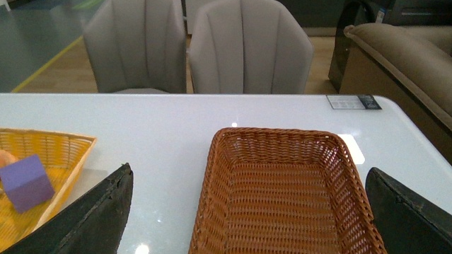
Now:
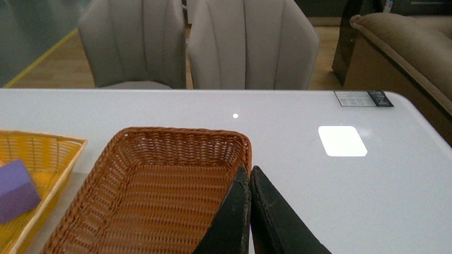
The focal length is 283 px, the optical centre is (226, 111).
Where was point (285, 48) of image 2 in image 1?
[281, 56]
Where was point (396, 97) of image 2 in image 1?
[384, 101]
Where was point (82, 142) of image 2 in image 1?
[92, 140]
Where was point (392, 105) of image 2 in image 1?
[380, 108]
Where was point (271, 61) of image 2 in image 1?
[268, 68]
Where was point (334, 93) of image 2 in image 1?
[327, 97]
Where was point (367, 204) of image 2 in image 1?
hidden
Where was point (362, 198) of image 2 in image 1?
hidden
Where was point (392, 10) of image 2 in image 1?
[383, 21]
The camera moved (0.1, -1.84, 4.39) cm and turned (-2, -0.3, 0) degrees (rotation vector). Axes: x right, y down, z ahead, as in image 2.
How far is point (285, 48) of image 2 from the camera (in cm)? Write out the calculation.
Same point in image 1: (281, 56)
Lens distortion: small
Without the rotation = (281, 56) rotated by (2, 0.3, 0) degrees = (283, 46)
Disparity in x = 283 - 285 = -2 px, too small to triangulate
Depth ≈ 100.1 cm
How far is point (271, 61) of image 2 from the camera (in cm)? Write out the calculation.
Same point in image 1: (268, 68)
Lens distortion: small
Without the rotation = (268, 68) rotated by (2, 0.3, 0) degrees = (270, 58)
Disparity in y = 58 - 61 = -3 px, too small to triangulate
Depth ≈ 103.1 cm
